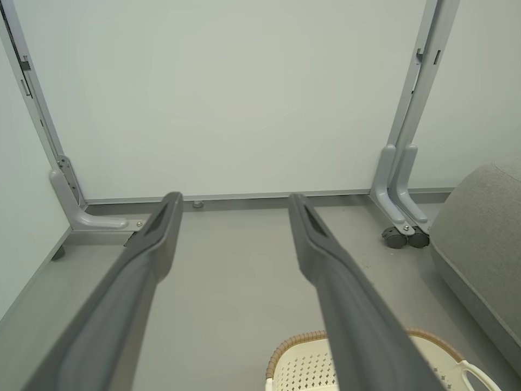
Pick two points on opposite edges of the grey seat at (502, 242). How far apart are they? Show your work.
Real span ≈ 36.0 cm
Opposite edges: (502, 161), (502, 354)
Apparent span = 354 - 161 = 193 px
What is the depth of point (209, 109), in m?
0.711
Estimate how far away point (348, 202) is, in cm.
93.7
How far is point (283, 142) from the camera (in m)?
0.770
